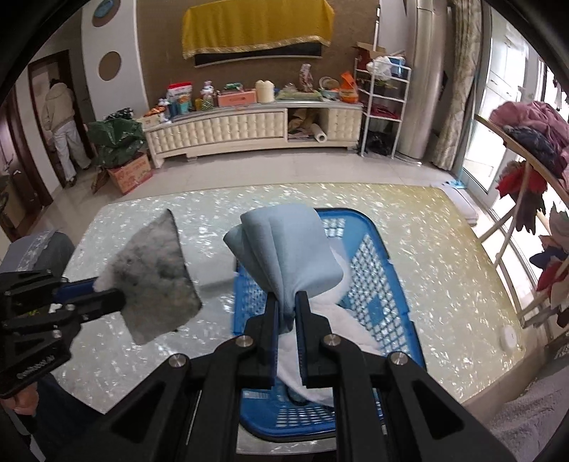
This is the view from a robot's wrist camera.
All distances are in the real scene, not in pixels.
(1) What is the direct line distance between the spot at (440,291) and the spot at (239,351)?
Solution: about 0.4 m
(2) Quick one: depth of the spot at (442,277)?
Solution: about 0.4 m
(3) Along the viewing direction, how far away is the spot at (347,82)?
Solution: about 1.2 m
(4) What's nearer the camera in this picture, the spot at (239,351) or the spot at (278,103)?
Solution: the spot at (239,351)
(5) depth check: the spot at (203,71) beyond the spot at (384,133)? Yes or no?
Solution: no
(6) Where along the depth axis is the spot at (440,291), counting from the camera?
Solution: about 0.3 m
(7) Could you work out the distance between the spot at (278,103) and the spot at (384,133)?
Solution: about 1.0 m
